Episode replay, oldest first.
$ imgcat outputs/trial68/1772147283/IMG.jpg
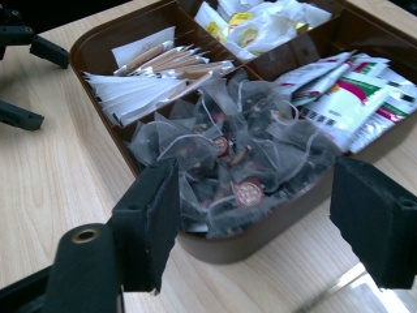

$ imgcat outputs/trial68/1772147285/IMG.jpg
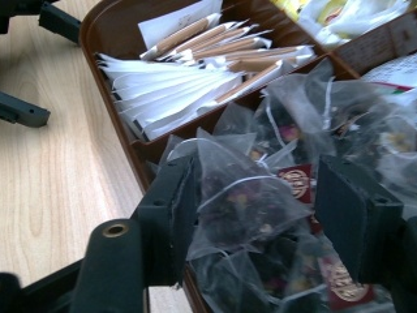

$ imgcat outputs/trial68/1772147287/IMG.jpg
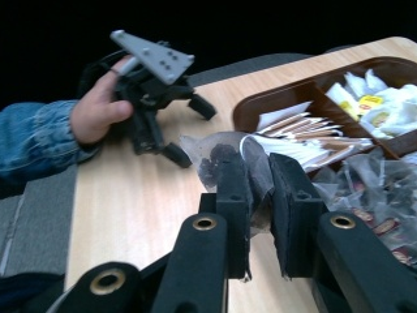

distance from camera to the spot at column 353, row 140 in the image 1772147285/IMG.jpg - 13.5 cm.
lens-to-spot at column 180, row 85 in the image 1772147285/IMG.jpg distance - 16.6 cm.
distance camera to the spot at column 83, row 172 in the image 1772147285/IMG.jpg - 21.5 cm.
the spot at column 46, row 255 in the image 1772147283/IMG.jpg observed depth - 23.5 cm.
